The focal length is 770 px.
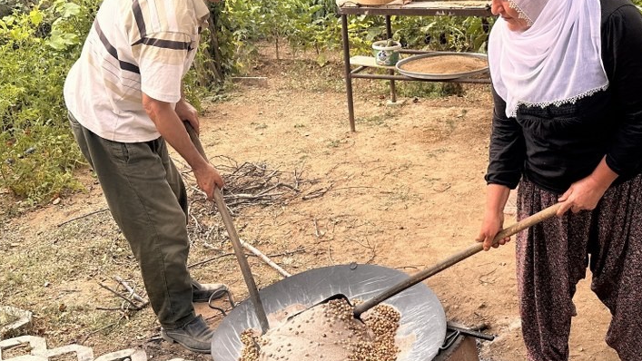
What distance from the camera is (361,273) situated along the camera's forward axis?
3.17 metres

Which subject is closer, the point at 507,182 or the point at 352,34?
the point at 507,182

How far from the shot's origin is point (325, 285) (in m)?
3.18

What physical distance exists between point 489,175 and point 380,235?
73.0 inches

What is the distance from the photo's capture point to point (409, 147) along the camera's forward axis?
558cm

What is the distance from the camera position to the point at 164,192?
128 inches

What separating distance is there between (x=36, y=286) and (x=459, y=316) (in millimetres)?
2211

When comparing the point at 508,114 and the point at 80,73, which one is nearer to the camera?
the point at 508,114

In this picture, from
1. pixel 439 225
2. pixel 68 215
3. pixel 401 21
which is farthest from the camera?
pixel 401 21

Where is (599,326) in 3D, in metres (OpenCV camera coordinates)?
(1.18, 0.62, 3.17)

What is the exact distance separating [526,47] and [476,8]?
296 cm

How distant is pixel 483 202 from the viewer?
177 inches

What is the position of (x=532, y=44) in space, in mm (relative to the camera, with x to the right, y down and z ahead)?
(606, -390, 2169)

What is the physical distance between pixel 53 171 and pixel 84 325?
78.4 inches

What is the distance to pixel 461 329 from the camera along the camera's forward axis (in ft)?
9.16

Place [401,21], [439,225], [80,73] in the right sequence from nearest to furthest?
[80,73] < [439,225] < [401,21]

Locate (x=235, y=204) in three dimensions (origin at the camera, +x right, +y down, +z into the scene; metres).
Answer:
(-0.52, 0.15, 4.96)

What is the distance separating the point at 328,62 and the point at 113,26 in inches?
200

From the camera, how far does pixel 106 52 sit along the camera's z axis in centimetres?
303

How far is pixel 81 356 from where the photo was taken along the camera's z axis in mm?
3495

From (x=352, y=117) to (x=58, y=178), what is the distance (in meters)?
2.12

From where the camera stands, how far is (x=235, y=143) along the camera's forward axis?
19.9 feet

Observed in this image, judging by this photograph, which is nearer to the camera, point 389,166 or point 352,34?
point 389,166
